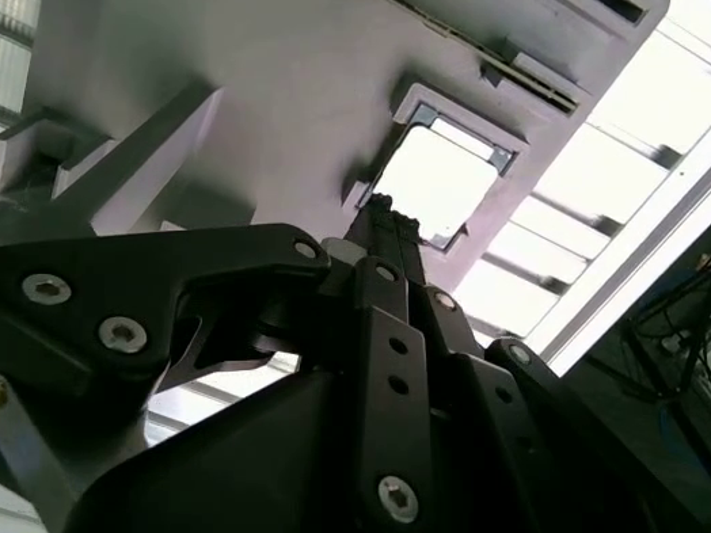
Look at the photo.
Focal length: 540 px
### Give the 3D distance separating point [247, 151] and point [7, 229].
142 millimeters

### Seen from the camera, which is farther off, point [247, 151] or point [586, 4]?
point [247, 151]

### For this image, determine the depth of point [620, 453].
98 millimeters

### How far back from the lens is point [42, 113]?
228 millimeters

### From where the camera stands, is point [448, 37] or point [7, 229] closer?
point [7, 229]

